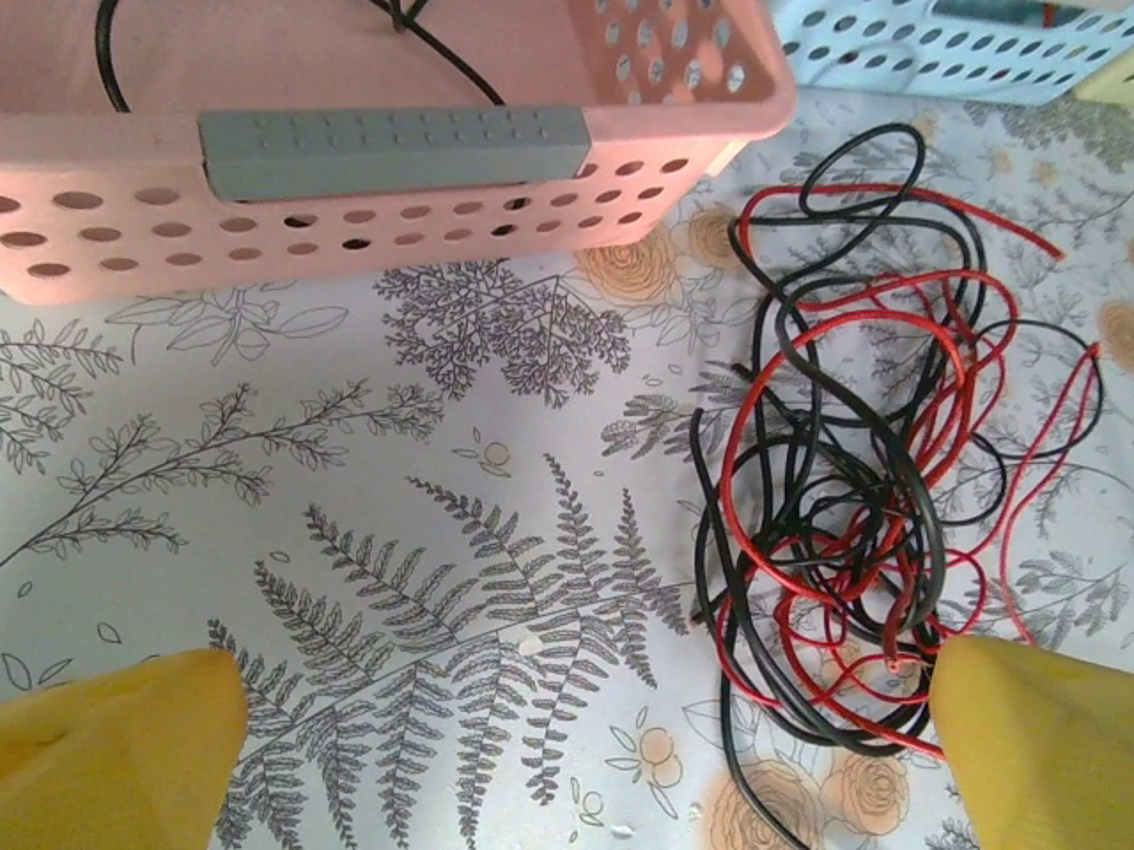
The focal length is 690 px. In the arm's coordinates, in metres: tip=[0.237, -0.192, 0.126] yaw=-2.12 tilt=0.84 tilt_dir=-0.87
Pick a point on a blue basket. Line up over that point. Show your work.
Blue basket: at (939, 48)
Going straight down, the gripper lands at: (453, 673)
Error right in the image ≈ 0.185 m
Error up in the image ≈ 0.243 m
Image right, in the arm's axes = (cos(yaw), sin(yaw)) = (cos(-2.12), sin(-2.12)) = (-0.522, -0.853)
Image up, in the arm's axes = (-sin(yaw), cos(yaw)) = (0.853, -0.522)
Move = error right · image right + error up · image up = 0.185 · (-0.522, -0.853) + 0.243 · (0.853, -0.522) = (0.111, -0.285) m
Target = tip + move = (0.237, -0.192) + (0.111, -0.285) = (0.348, -0.477) m
Distance to move = √(0.111² + (-0.285)²) = 0.306 m
Lined up before moving (within 0.02 m)? 0.306 ≥ 0.02, so no
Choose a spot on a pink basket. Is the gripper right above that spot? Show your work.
Pink basket: at (112, 211)
Going straight down, the gripper lands at: (453, 673)
Error right in the image ≈ -0.087 m
Error up in the image ≈ 0.096 m
Image right, in the arm's axes = (cos(yaw), sin(yaw)) = (cos(-2.12), sin(-2.12)) = (-0.522, -0.853)
Image up, in the arm's axes = (-sin(yaw), cos(yaw)) = (0.853, -0.522)
Move = error right · image right + error up · image up = -0.087 · (-0.522, -0.853) + 0.096 · (0.853, -0.522) = (0.127, 0.024) m
Target = tip + move = (0.237, -0.192) + (0.127, 0.024) = (0.364, -0.168) m
Distance to move = √(0.127² + 0.024²) = 0.129 m
Lined up (within 0.02 m)? 0.129 ≥ 0.02, so no
